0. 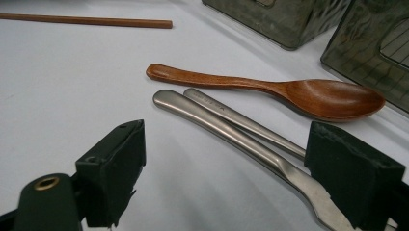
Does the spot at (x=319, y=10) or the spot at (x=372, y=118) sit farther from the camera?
The spot at (x=319, y=10)
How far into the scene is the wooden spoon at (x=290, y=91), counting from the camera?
0.160 m
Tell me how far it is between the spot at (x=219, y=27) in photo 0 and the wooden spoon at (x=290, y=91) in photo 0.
0.124 m
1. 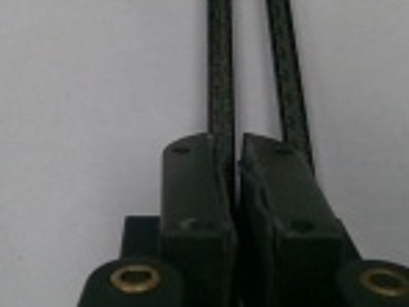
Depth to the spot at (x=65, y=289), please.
0.107 m
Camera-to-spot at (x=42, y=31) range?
0.123 m
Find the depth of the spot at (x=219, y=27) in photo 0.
0.239 m
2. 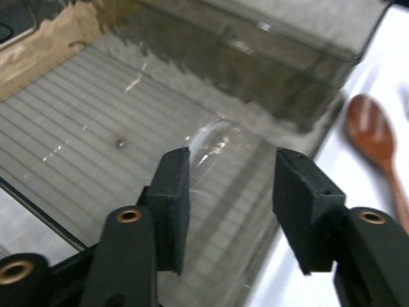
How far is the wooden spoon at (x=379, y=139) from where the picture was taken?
0.228 m
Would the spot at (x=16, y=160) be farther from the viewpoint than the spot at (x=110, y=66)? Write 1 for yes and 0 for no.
0
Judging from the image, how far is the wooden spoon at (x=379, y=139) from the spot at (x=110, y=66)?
0.252 m
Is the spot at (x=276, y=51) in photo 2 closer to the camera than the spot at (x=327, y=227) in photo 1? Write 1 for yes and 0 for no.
0
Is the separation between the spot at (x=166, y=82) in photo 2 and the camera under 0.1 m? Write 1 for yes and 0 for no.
0
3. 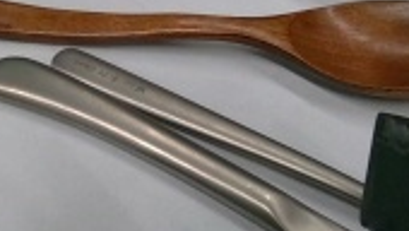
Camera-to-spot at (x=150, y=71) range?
0.180 m
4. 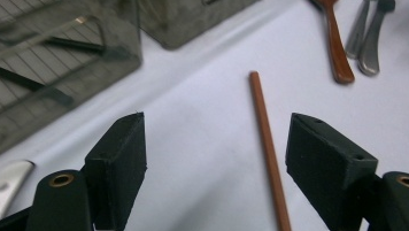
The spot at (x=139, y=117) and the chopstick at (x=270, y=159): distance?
0.104 m
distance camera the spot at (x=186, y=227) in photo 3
0.146 m
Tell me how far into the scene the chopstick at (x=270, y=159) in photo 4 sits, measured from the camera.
0.167 m
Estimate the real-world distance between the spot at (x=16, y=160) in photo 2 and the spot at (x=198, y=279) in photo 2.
0.161 m
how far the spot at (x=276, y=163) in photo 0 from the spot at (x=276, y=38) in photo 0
0.139 m
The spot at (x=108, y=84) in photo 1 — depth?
0.120 m
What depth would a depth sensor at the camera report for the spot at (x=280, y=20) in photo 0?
0.200 m
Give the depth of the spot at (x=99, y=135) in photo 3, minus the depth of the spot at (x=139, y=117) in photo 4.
0.067 m
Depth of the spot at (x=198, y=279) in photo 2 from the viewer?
0.174 m
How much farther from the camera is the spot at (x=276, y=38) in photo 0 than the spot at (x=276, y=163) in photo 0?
0.081 m
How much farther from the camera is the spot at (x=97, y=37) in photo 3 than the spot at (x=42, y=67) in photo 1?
0.063 m
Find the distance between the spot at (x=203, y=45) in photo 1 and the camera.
0.124 m
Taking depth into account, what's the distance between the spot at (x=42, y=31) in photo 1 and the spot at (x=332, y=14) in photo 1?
0.061 m
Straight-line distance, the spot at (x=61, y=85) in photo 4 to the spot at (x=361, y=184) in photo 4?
0.160 m
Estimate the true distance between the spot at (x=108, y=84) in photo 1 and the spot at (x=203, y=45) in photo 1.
0.021 m
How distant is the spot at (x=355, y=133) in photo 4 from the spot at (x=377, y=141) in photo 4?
0.016 m
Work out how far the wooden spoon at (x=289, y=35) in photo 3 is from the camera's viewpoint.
0.177 m
